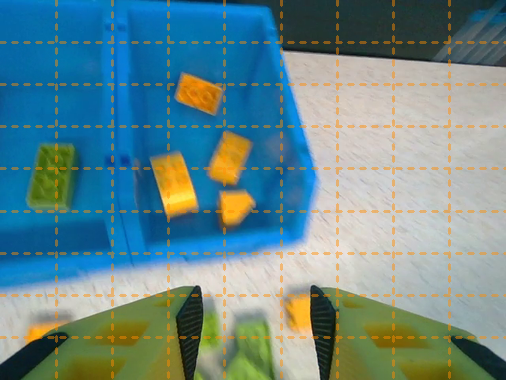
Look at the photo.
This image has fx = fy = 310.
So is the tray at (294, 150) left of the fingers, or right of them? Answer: right
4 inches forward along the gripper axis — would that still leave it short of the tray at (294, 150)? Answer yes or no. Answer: Yes
